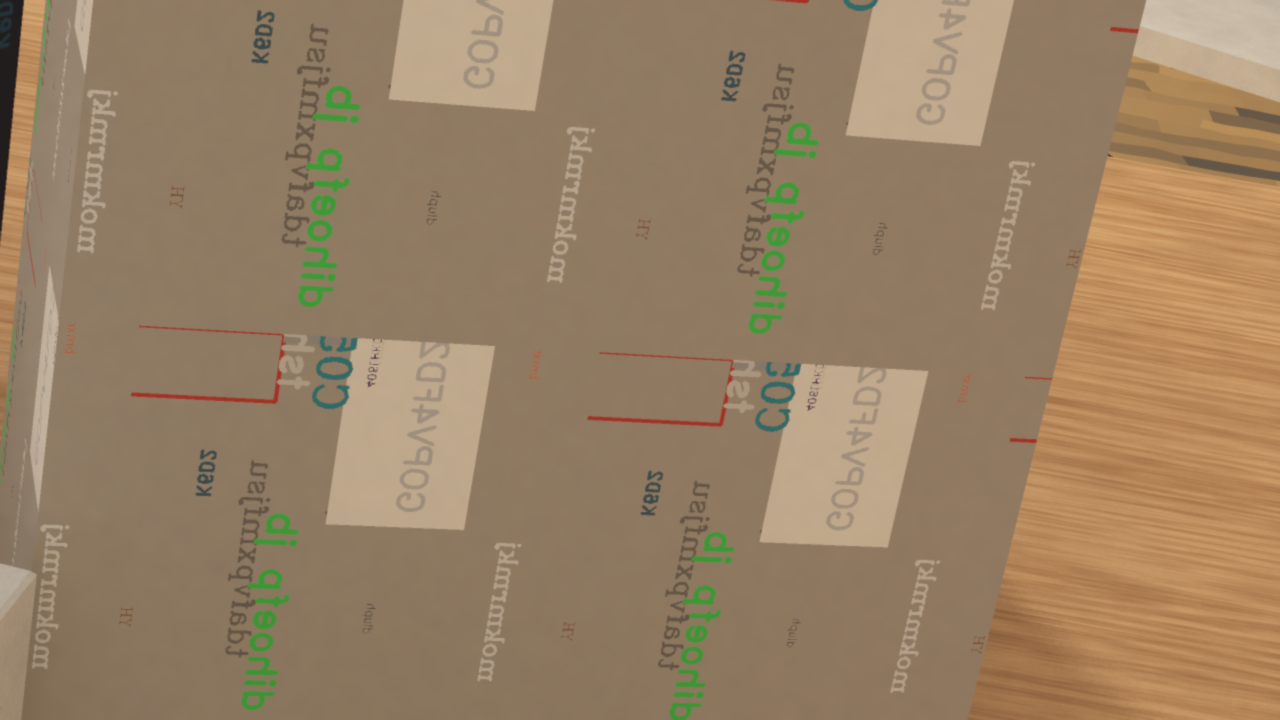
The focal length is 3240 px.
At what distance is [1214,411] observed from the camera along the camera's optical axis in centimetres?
77.7

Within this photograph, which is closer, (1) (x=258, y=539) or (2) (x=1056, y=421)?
(1) (x=258, y=539)

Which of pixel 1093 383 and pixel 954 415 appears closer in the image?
pixel 954 415

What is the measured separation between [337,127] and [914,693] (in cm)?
13.8

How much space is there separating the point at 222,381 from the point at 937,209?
0.11 meters

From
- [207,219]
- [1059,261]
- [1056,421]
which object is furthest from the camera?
[1056,421]

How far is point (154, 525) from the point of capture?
1.547 ft

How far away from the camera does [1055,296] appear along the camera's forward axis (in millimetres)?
489

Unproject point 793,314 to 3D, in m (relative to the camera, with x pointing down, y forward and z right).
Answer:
(-0.007, 0.480, 0.023)

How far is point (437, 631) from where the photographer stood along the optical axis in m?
0.49

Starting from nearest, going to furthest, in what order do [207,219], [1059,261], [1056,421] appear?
[207,219]
[1059,261]
[1056,421]

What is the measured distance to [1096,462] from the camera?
0.74m

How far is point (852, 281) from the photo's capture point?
48.0 cm

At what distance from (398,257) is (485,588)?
0.06 meters

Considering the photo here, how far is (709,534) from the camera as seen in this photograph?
1.621 ft

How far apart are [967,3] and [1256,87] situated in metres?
1.15

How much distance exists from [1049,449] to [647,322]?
283 mm

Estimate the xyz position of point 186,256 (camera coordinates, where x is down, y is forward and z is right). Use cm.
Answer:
(-1.4, 45.4, -6.4)

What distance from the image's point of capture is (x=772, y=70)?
462 mm

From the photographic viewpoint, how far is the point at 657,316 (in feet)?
1.56

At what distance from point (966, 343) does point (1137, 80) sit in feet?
8.31

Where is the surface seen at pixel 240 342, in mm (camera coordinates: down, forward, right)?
(-2, 462, -57)
